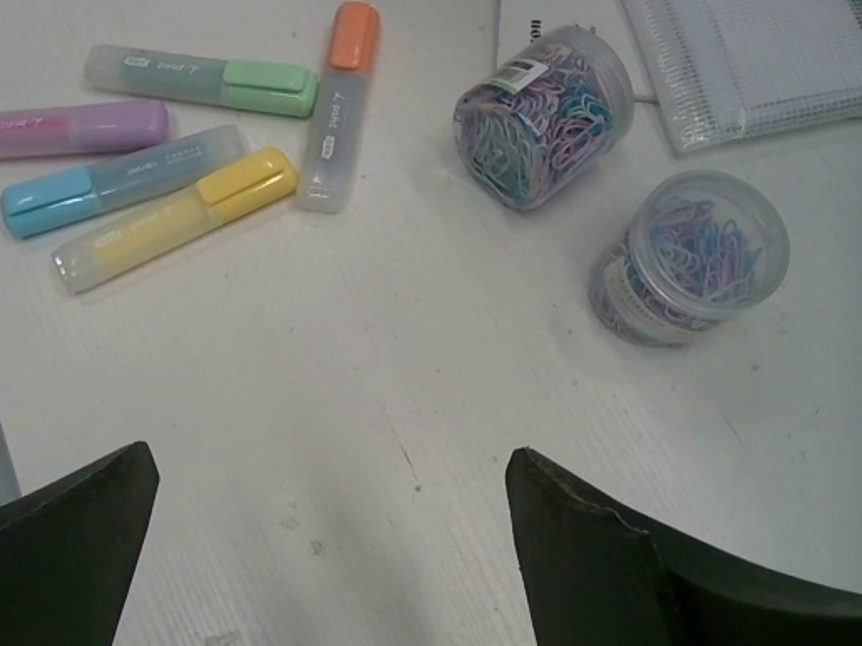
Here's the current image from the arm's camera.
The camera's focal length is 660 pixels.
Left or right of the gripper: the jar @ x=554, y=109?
Right.
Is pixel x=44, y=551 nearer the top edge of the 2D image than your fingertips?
No.
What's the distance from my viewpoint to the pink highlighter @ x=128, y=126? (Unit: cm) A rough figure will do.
31 cm.
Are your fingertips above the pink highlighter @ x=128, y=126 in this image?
No.
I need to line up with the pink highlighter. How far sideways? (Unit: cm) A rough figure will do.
Left 10 cm.
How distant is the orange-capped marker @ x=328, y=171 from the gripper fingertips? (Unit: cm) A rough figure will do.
20 cm.
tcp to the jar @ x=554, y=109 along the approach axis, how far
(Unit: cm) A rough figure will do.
18 cm.
